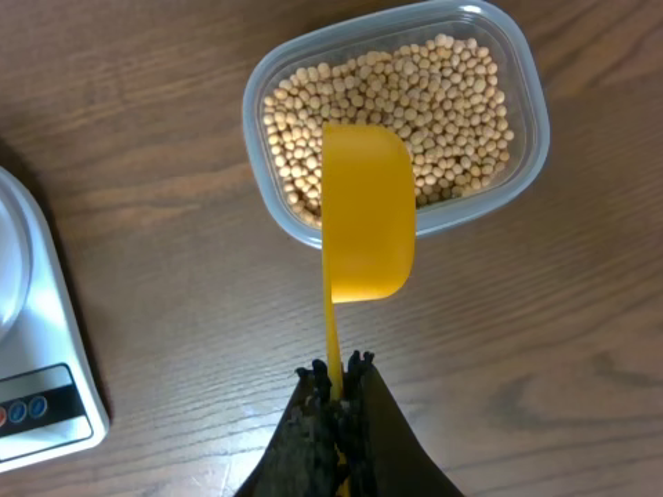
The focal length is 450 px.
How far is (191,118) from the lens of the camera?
0.308 m

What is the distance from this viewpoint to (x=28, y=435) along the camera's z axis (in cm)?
29.3

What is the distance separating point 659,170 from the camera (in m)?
0.316

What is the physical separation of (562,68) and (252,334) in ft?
0.941

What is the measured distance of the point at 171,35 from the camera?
1.007 ft

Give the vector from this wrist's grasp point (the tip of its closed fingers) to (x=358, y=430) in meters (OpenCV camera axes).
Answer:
(0.005, -0.006, -0.024)

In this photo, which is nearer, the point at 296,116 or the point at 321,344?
the point at 296,116

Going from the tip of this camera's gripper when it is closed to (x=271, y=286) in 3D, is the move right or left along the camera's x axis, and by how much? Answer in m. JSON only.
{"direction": "left", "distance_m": 0.041}

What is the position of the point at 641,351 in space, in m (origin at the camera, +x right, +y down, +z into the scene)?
(0.220, 0.073, 0.318)

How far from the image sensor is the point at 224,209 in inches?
12.21

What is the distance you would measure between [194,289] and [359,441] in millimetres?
262

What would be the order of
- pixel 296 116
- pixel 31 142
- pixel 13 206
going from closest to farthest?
pixel 296 116
pixel 13 206
pixel 31 142

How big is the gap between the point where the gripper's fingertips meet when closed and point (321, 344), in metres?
0.221

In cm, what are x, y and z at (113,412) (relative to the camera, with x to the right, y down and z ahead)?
(-15.2, 11.5, 31.1)

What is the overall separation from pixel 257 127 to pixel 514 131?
145mm

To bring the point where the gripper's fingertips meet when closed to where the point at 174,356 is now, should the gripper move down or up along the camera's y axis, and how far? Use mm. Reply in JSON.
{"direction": "down", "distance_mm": 41}

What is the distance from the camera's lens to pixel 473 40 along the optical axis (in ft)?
0.838

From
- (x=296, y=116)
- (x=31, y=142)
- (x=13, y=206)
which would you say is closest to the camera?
(x=296, y=116)

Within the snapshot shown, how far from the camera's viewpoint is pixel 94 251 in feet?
1.012

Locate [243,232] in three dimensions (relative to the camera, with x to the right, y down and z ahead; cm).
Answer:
(-6.1, -1.1, 31.1)

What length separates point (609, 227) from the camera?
12.44 inches

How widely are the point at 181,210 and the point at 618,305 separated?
0.314m

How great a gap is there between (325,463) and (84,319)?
11.75 inches

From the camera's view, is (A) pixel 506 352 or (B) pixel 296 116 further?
(A) pixel 506 352

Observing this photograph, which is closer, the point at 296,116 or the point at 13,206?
the point at 296,116

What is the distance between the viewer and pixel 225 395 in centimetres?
31.3

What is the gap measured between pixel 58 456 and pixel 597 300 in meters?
0.395
